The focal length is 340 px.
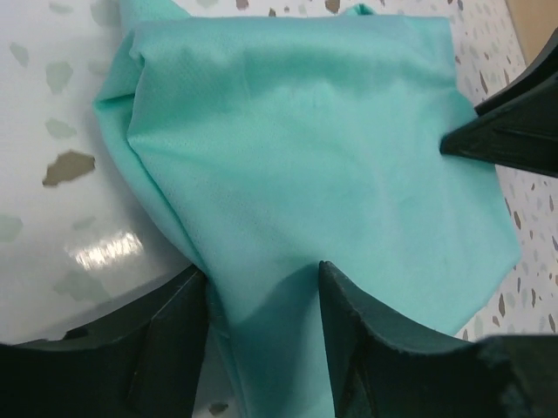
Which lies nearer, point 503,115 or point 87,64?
point 87,64

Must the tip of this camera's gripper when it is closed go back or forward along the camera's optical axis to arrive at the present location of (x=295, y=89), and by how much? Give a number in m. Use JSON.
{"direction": "forward", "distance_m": 0.026}

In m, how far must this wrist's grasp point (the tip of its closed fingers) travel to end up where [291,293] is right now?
0.017

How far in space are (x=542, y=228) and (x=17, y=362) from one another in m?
0.490

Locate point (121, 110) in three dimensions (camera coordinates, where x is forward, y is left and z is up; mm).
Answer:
(132, 64, 40)

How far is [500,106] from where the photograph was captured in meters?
0.233

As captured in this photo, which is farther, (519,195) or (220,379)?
(519,195)

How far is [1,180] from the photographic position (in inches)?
4.54

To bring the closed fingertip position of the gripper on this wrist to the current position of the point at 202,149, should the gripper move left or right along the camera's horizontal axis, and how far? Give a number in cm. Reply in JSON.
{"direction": "left", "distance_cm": 2.7}

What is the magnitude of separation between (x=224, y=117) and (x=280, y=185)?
40 mm

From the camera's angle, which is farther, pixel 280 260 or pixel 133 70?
pixel 280 260

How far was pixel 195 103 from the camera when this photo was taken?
0.461 feet

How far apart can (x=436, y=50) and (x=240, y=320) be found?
0.236 metres

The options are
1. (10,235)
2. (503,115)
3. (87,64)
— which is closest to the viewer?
(10,235)

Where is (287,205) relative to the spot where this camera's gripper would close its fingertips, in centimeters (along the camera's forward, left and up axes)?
(1.2, -0.9, 2.7)

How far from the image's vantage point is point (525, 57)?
46.4cm

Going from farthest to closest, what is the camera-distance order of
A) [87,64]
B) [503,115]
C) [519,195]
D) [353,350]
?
[519,195] > [503,115] > [87,64] > [353,350]

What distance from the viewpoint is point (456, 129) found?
0.832ft

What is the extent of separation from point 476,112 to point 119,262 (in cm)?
26.7

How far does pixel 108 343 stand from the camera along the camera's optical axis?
0.202 feet

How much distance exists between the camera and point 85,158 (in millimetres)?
131

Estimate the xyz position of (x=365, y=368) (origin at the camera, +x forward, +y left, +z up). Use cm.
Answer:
(6.7, -1.6, -3.1)

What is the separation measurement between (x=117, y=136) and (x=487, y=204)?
10.20 inches

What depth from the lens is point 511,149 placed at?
0.235 meters

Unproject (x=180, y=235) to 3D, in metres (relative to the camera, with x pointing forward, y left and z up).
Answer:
(0.133, 0.041, -0.009)

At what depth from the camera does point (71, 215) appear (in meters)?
0.126
